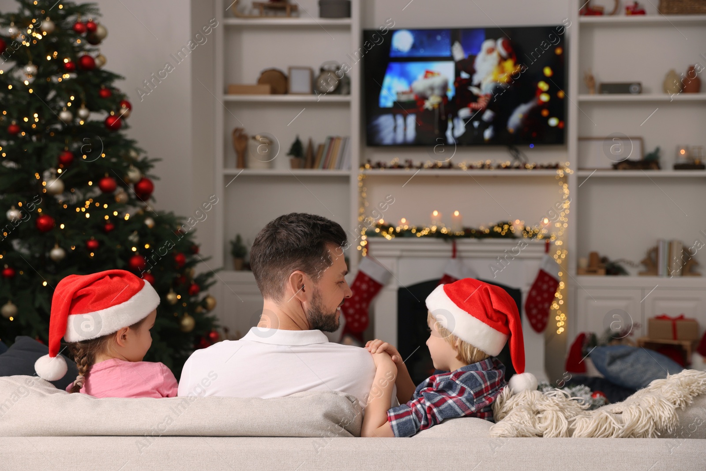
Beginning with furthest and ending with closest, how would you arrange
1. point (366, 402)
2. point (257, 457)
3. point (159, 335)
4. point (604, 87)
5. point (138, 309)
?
point (604, 87) > point (159, 335) > point (138, 309) > point (366, 402) > point (257, 457)

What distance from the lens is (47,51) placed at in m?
2.71

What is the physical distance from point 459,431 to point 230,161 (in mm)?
3615

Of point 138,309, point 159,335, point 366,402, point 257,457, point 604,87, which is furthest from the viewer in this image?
point 604,87

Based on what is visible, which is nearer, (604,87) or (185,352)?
(185,352)

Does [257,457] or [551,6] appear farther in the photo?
[551,6]

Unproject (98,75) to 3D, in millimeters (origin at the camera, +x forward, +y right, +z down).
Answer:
(2857, -1271, -800)

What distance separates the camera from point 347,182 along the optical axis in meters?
4.36

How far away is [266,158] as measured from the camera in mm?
4273

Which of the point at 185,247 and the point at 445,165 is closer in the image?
the point at 185,247

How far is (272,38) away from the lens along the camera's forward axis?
430 centimetres

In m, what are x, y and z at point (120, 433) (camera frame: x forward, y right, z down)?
(1.01, -0.41, 0.35)

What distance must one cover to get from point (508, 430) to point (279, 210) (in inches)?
139

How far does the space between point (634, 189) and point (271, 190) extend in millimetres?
2666

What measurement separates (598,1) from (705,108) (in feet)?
3.52

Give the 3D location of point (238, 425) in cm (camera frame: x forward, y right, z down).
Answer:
(100, -20, 33)

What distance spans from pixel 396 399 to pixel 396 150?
10.5 feet

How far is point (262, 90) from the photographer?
13.5 ft

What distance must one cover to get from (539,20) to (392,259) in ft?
6.71

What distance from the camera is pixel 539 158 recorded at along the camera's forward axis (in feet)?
13.7

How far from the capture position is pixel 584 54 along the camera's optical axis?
4.10 m

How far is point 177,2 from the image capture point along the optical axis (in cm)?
367

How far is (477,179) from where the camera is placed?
4219mm
